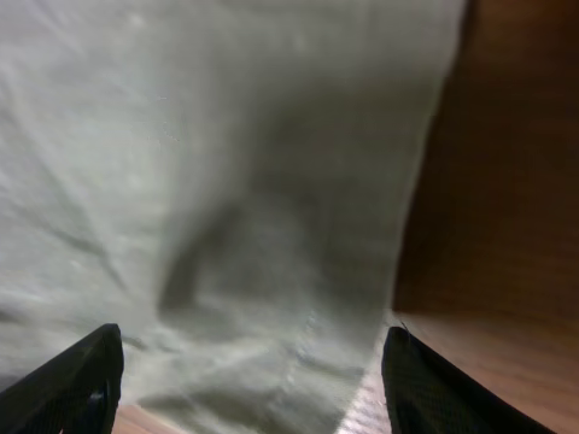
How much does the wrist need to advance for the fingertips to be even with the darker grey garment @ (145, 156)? 4.5cm.
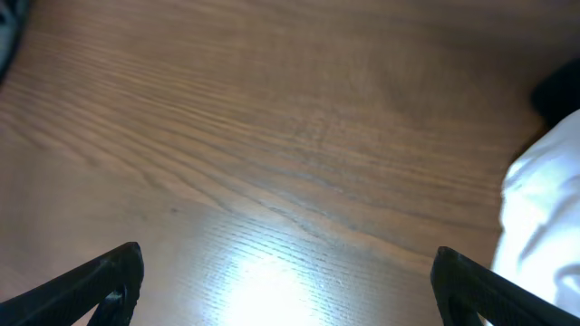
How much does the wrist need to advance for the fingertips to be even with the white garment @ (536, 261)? 8.1cm.
